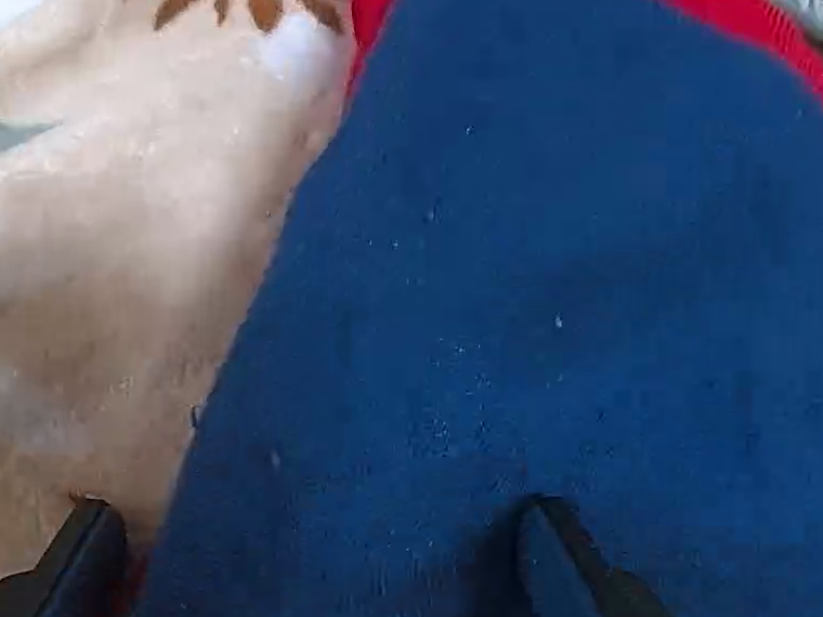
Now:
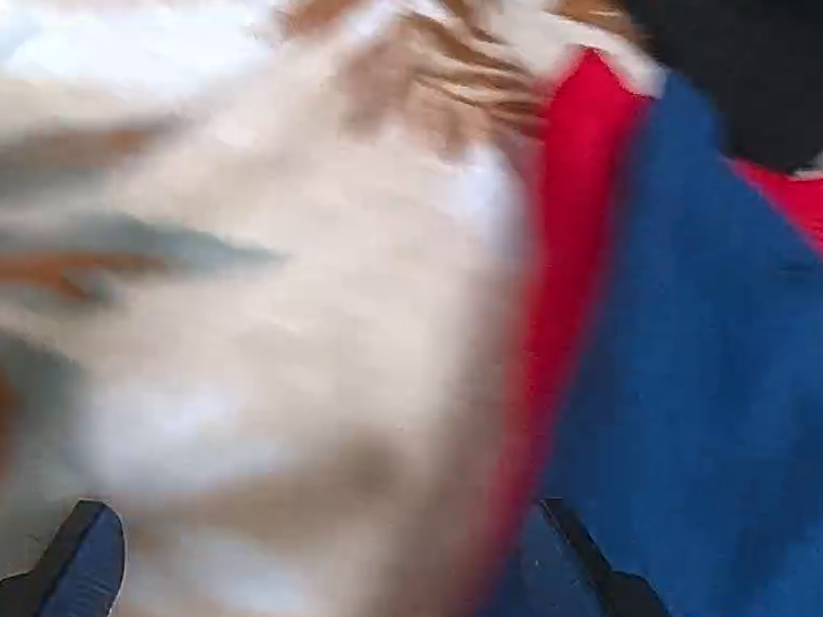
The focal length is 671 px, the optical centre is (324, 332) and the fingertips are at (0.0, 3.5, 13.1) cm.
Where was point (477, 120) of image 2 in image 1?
out of view
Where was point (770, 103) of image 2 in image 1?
out of view
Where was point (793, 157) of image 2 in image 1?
out of view
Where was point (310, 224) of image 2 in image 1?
[98, 96]
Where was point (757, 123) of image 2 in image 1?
out of view
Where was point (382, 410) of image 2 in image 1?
[158, 227]
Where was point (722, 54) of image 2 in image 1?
out of view
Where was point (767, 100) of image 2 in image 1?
out of view
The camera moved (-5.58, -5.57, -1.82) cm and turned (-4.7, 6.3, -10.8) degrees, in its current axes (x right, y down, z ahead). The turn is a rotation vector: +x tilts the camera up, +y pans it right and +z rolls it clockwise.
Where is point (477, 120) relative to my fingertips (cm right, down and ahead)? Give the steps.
Same point in image 1: out of view, so can't triangulate
Estimated depth: about 19.5 cm
Right of the camera: about 4.7 cm
Down from the camera: about -6.5 cm
From the fingertips = (right, down, depth) - fingertips = (4.7, -6.5, 19.5) - (0.0, 3.5, 13.1) = (4.7, -10.0, 6.4) cm
Between the fingers? no
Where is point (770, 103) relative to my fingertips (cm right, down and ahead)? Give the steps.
Same point in image 1: out of view, so can't triangulate
Estimated depth: about 24.1 cm
Right of the camera: about 20.2 cm
Down from the camera: about -10.4 cm
From the fingertips = (right, down, depth) - fingertips = (20.2, -10.4, 24.1) - (0.0, 3.5, 13.1) = (20.2, -13.9, 11.0) cm
Between the fingers? no
